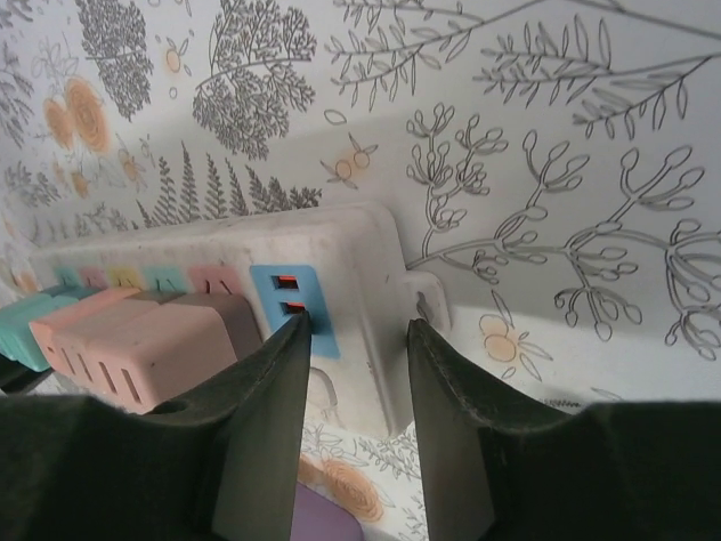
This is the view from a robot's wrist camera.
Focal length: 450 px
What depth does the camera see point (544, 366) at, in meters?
0.139 meters
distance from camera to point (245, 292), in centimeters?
16.4 centimeters
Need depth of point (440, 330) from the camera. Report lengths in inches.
6.1 inches
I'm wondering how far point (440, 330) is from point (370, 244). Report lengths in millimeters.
42 millimeters
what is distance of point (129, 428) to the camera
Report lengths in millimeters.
41 millimeters
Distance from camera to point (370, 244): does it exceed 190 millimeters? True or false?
false
